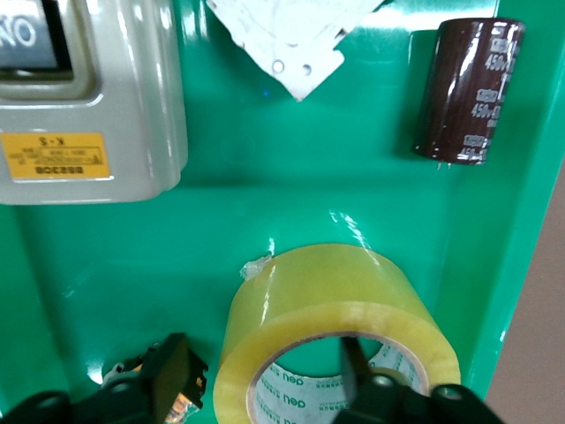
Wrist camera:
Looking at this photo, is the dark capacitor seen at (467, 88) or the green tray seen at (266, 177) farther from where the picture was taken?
It's the green tray.
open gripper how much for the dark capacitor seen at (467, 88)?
2.8cm
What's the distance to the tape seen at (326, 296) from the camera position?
I'd say 14.0cm.
